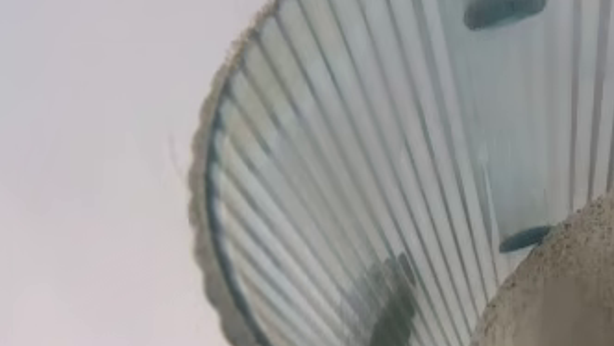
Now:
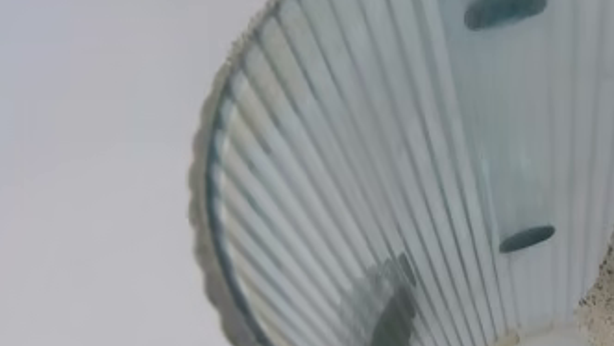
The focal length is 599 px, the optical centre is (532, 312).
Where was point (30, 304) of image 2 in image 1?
out of view
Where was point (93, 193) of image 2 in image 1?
out of view
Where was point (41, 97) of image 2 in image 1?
out of view
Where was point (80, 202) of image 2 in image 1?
out of view
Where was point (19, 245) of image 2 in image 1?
out of view
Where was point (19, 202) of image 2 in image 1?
out of view
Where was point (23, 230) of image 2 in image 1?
out of view
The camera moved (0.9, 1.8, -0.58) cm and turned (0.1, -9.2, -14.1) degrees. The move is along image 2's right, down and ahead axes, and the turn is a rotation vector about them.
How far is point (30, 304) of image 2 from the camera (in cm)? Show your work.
Same point in image 1: out of view, so can't triangulate
Depth ≈ 40.5 cm
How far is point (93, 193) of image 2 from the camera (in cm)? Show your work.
Same point in image 1: out of view, so can't triangulate
Depth ≈ 39.3 cm
